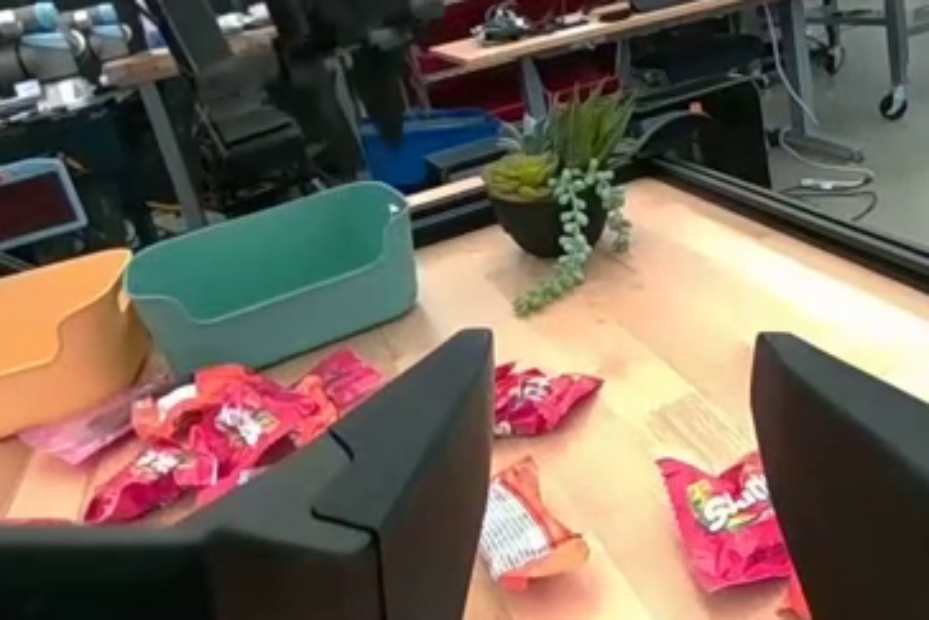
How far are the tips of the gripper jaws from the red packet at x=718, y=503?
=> 253 millimetres
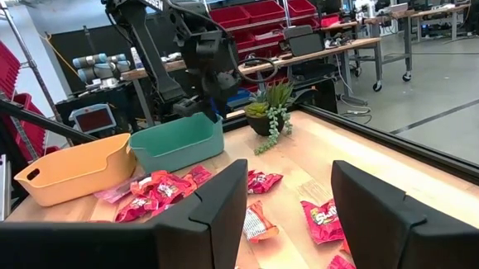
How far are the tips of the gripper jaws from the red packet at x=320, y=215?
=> 253 millimetres
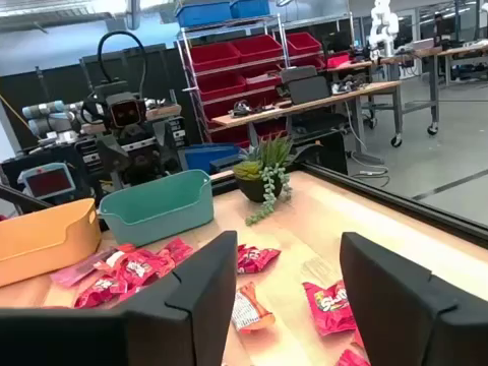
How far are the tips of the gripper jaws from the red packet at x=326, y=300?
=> 254 millimetres
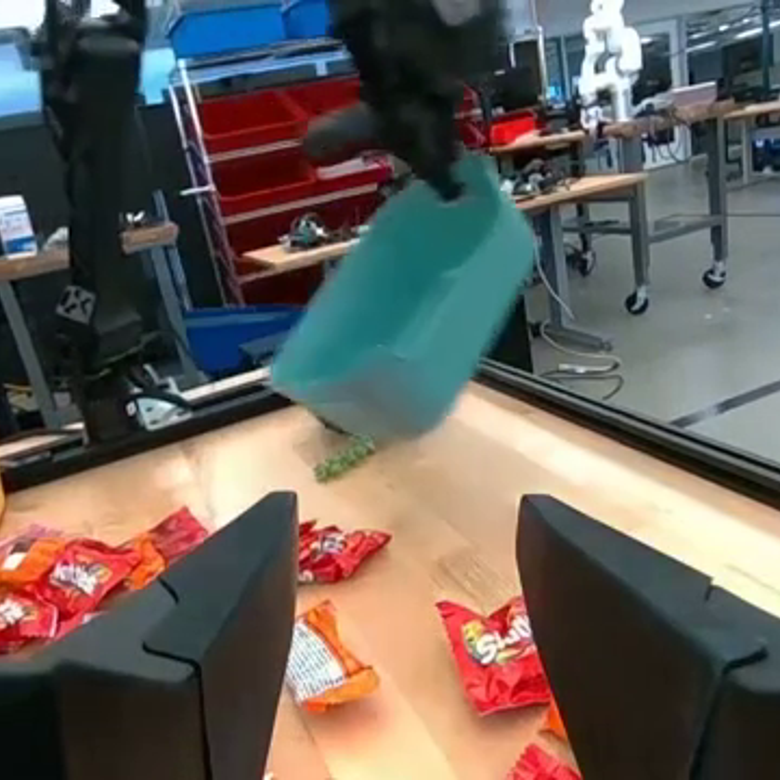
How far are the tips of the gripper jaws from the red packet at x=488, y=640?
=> 254 millimetres
